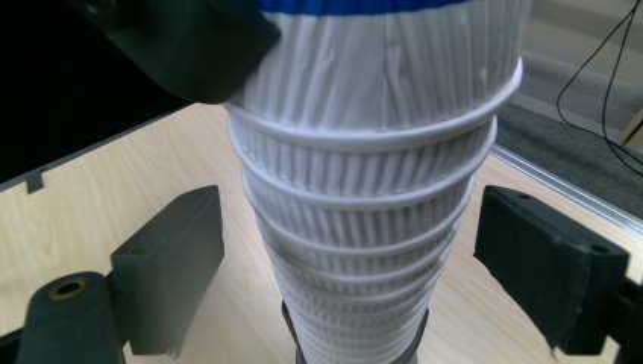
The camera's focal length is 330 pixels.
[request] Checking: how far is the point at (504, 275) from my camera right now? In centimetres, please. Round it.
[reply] 9 cm
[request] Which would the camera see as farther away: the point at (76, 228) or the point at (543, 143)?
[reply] the point at (543, 143)
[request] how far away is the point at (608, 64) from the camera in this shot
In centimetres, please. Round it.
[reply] 128 cm
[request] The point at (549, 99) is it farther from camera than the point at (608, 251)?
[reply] yep
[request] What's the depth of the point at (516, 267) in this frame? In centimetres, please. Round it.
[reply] 8 cm
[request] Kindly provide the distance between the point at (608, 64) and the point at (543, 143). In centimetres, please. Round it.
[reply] 36 cm
